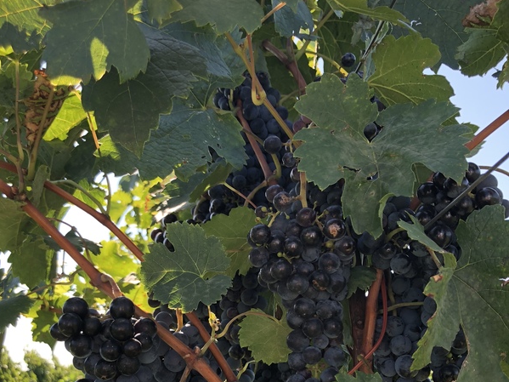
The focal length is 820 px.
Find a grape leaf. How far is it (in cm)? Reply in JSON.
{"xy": [379, 154], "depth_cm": 52.9}
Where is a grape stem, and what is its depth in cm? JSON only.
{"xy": [372, 323], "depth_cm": 60.2}
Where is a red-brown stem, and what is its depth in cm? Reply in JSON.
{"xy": [131, 248], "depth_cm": 57.5}
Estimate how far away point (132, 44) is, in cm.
46.1
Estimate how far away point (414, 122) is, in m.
0.535
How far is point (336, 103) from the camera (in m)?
0.537
